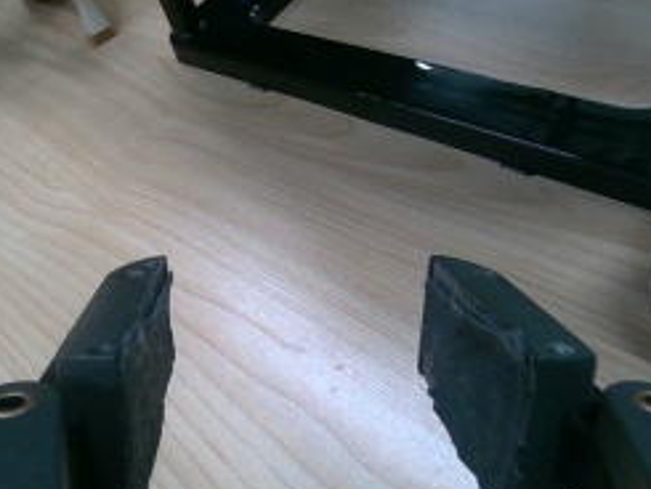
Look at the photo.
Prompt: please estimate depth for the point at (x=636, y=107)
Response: ~22.6 cm

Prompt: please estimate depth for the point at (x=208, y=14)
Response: ~30.9 cm

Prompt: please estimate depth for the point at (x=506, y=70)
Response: ~25.3 cm

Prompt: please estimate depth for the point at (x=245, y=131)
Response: ~26.7 cm

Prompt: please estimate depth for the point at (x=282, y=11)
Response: ~31.8 cm

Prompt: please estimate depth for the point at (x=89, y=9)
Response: ~35.1 cm

